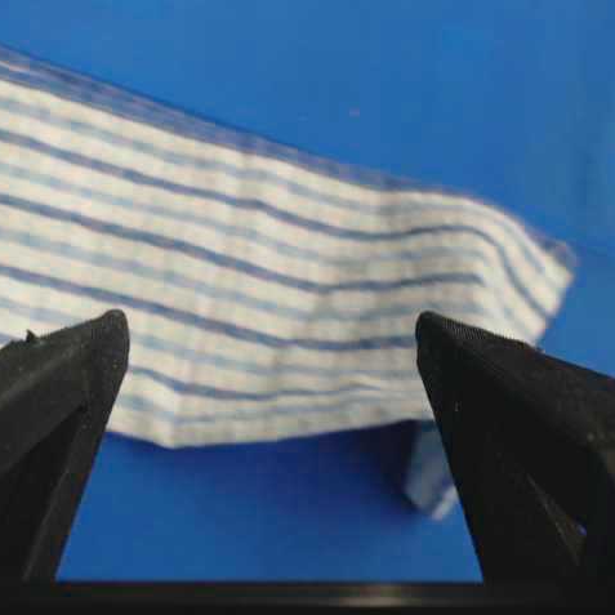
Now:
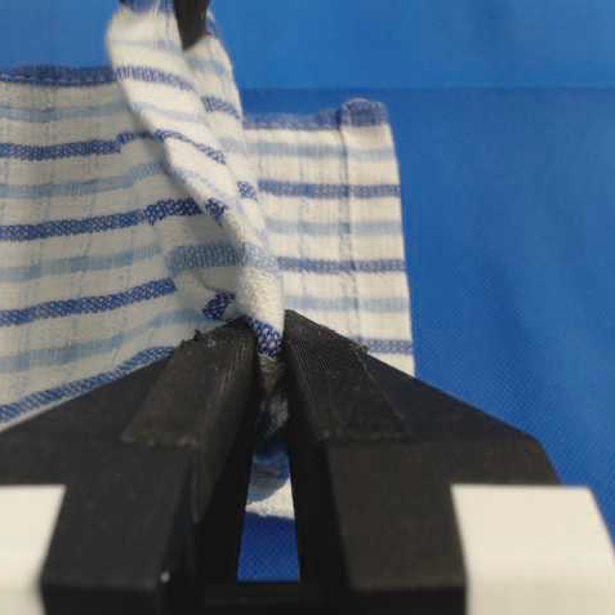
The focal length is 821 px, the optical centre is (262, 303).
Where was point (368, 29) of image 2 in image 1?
[500, 171]
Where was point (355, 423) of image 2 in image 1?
on the gripper
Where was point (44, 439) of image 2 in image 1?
on the gripper
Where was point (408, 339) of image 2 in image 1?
hidden
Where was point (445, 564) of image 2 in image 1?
on the gripper
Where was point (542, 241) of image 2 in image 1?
hidden
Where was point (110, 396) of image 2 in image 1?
on the gripper
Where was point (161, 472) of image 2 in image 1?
on the gripper
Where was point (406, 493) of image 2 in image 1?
on the gripper
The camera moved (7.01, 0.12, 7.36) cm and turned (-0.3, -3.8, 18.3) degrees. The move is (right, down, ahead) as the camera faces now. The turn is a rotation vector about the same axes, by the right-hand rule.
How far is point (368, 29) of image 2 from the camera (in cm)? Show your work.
Match in image 1: (500, 171)
Lens distortion: small
Without the rotation = (500, 171) rotated by (0.3, 3.8, -18.3) degrees = (504, 86)
Shift in x = 504 - 368 = 136 px
Pixels from centre = 504 - 262 = 242 px
Depth = (focal length * move right - pixels from centre * move ahead) / shift = (821 * 7.01 - 242 * 7.36) / 136 = (5755.21 - 1781.12) / 136 = 3974.09 / 136 = 29.2 cm
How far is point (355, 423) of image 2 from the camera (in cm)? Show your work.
Match in image 1: it moves with the camera, so can't triangulate
Depth: about 9.3 cm
